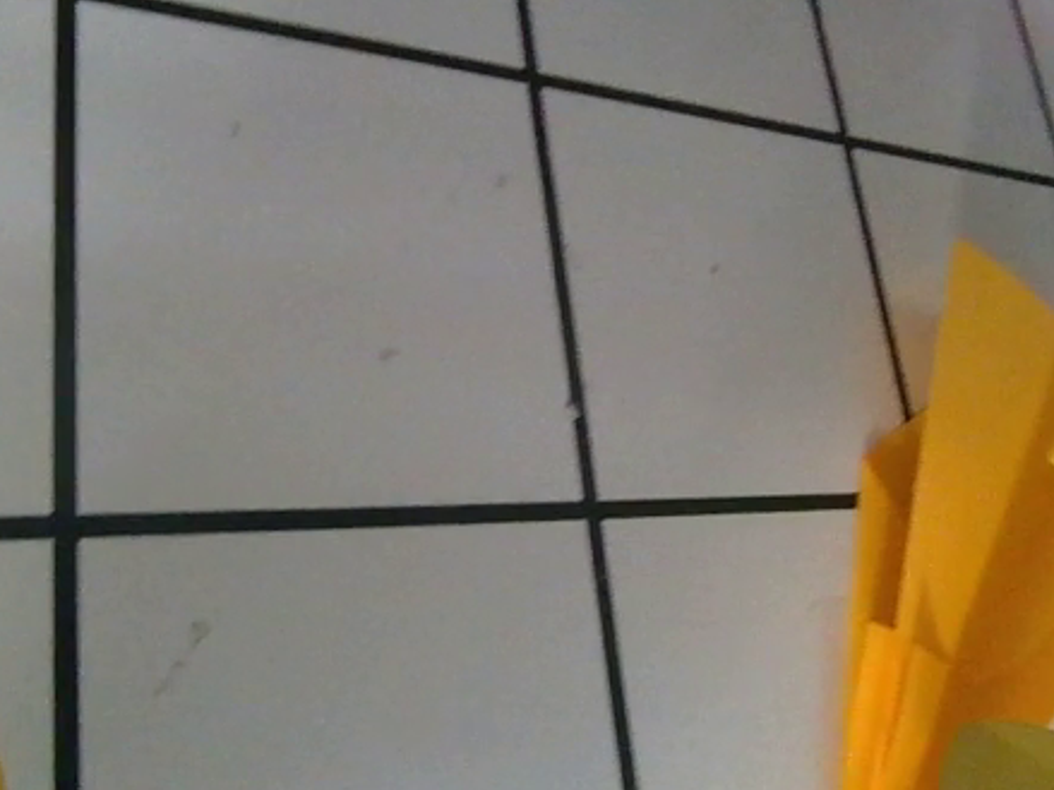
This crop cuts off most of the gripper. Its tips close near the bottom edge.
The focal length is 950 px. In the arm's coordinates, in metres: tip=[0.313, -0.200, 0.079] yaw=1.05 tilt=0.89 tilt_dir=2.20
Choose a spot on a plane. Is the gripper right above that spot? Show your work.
Plane: pixel (963, 630)
Spot straight below the gripper: (269, 756)
Error right in the picture ≈ 0.159 m
Error up in the picture ≈ 0.027 m
Picture right, in the arm's axes = (cos(yaw), sin(yaw)) = (cos(1.05), sin(1.05)) = (0.498, 0.867)
Picture up, in the arm's axes = (-sin(yaw), cos(yaw)) = (-0.867, 0.498)
Move = error right · picture right + error up · picture up = 0.159 · (0.498, 0.867) + 0.027 · (-0.867, 0.498) = (0.056, 0.151) m
Goal = tip + move = (0.313, -0.200) + (0.056, 0.151) = (0.369, -0.049) m
Length of the move = √(0.056² + 0.151²) = 0.161 m
Lined up (within 0.02 m)? 0.161 ≥ 0.02, so no
